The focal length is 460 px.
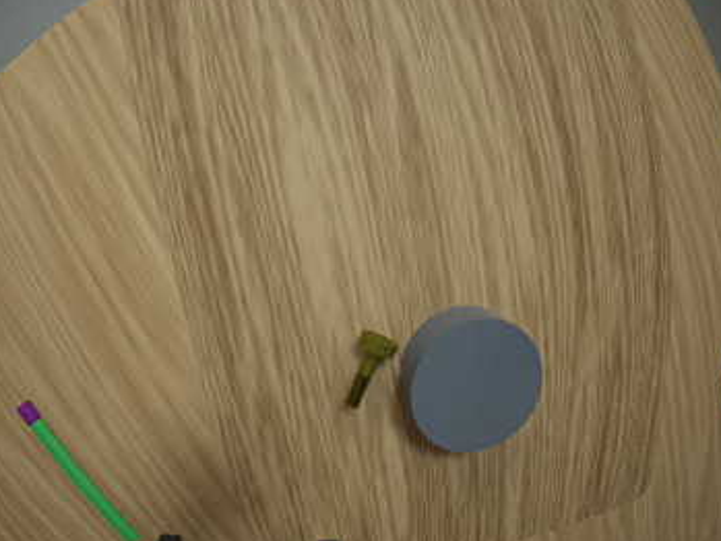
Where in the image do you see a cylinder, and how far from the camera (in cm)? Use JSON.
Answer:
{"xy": [469, 378], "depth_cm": 15.6}

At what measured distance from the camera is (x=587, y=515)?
200 mm

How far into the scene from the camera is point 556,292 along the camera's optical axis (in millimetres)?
178

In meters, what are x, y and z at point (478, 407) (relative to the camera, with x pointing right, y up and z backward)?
(0.044, -0.048, -0.158)

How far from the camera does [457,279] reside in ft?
0.564

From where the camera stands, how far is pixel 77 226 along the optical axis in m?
0.151

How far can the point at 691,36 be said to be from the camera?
17.1 cm

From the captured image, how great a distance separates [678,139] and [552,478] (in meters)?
0.171

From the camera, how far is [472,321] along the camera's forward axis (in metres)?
0.153

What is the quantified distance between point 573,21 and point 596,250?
3.85 inches

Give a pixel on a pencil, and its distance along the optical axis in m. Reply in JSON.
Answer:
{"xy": [79, 475], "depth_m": 0.158}

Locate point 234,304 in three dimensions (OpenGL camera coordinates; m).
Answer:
(-0.046, -0.012, -0.163)

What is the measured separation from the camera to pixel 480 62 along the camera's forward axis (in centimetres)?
16.2

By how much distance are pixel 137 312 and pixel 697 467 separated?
0.313m

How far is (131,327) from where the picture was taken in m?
0.159

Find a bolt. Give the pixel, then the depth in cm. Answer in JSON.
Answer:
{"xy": [368, 364], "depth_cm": 16.2}
